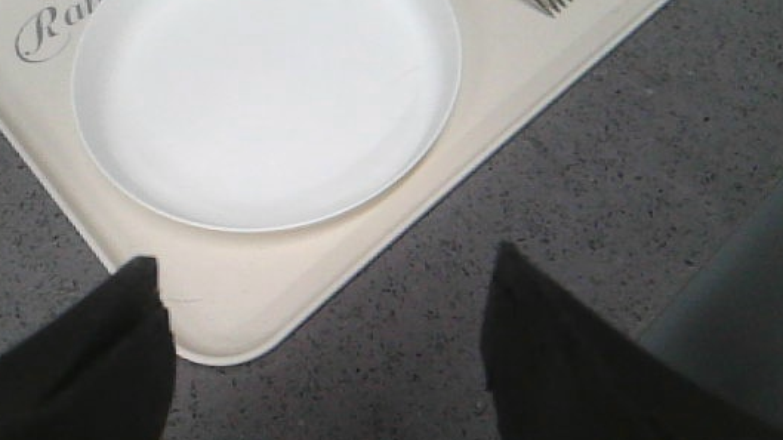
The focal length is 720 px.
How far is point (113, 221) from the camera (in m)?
0.324
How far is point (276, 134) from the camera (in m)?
0.340
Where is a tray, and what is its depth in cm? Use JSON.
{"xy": [239, 291], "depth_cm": 30.4}
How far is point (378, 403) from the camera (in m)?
0.277
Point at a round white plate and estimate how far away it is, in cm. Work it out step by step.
Position in the image: (268, 71)
Endpoints: (74, 73), (459, 73)
Size in the image = 459 - 74 = 385 px
Actual size ≈ 18.2 cm
Distance from the camera = focal length × actual size / size in the image = 720 × 18.2 / 385 = 34.0 cm
